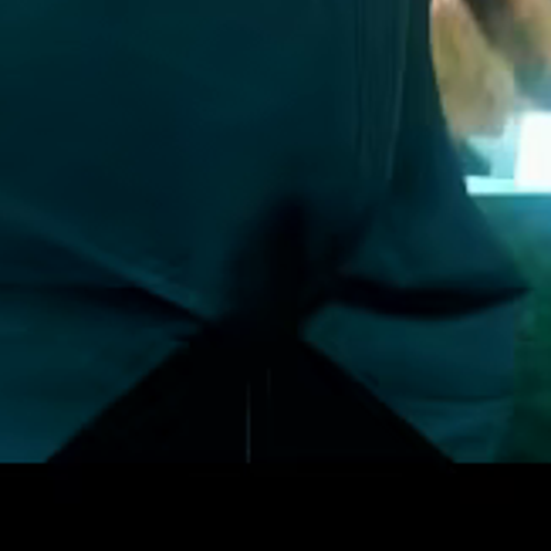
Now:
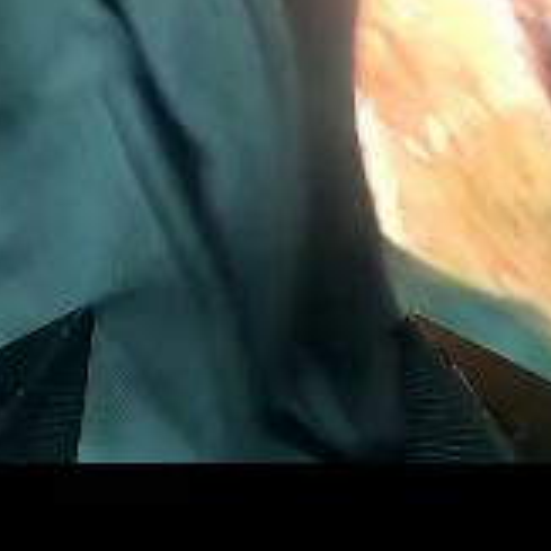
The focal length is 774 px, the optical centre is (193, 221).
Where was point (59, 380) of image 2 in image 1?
on the gripper
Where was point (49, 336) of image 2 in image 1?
on the gripper
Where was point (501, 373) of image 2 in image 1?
on the gripper
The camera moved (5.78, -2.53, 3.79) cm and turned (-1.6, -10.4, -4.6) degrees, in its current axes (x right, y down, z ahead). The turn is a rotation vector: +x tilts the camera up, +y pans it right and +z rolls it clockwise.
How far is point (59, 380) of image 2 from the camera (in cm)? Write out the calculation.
Same point in image 1: it moves with the camera, so can't triangulate
Estimated depth ~ 14.5 cm
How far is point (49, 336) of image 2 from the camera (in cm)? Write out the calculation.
Same point in image 1: it moves with the camera, so can't triangulate
Estimated depth ~ 14.9 cm
